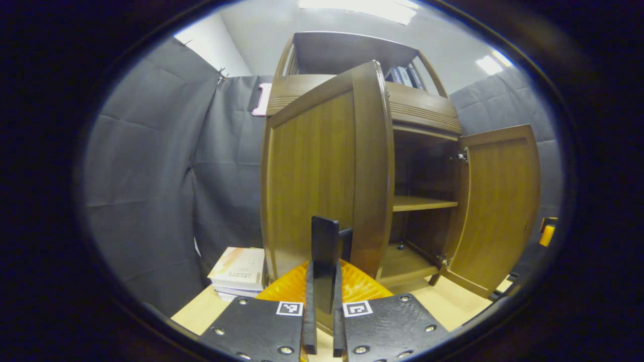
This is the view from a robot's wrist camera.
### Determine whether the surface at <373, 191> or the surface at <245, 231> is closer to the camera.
the surface at <373, 191>

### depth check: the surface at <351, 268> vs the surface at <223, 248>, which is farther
the surface at <223, 248>

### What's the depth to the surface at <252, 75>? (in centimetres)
roughly 103.3cm

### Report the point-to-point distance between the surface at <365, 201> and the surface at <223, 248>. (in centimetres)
roughly 106.9cm

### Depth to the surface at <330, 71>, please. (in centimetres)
roughly 75.4cm

